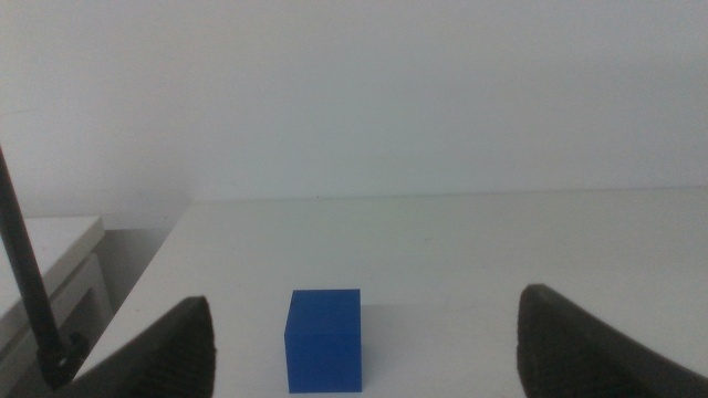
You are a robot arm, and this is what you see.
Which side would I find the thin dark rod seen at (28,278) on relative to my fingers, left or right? Left
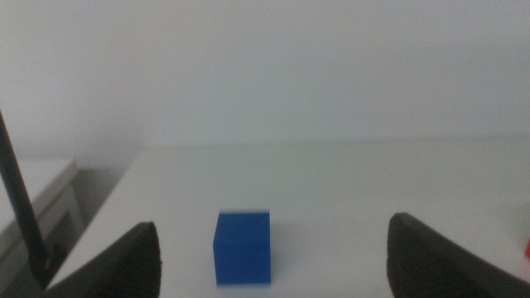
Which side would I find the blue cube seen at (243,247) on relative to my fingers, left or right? Left
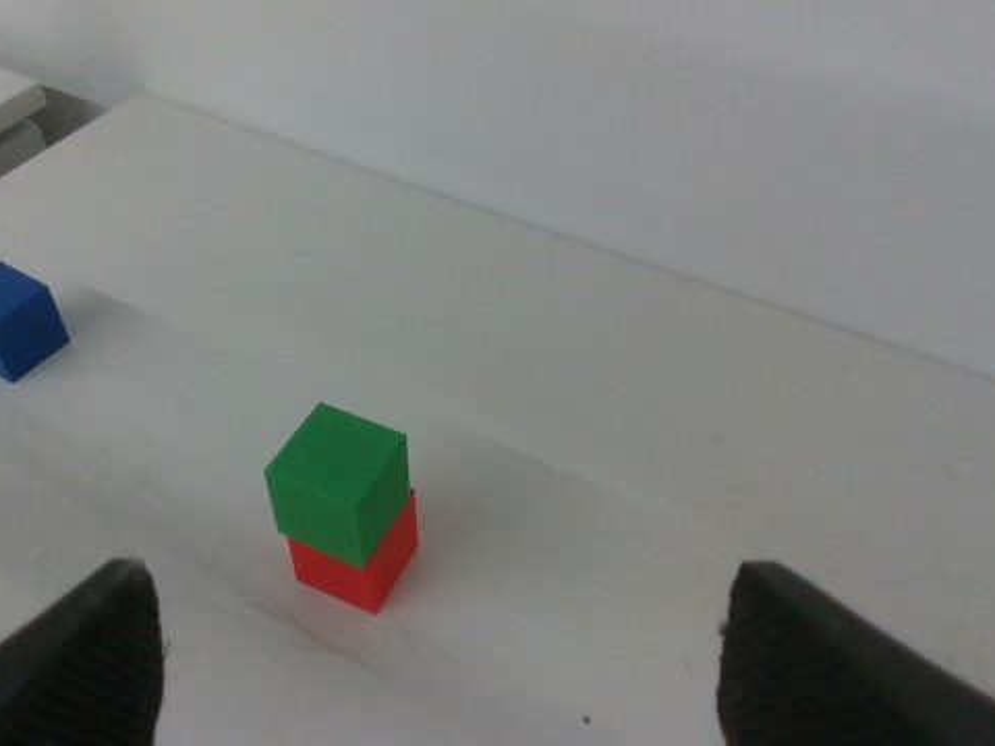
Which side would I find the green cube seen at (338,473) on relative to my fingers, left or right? Left
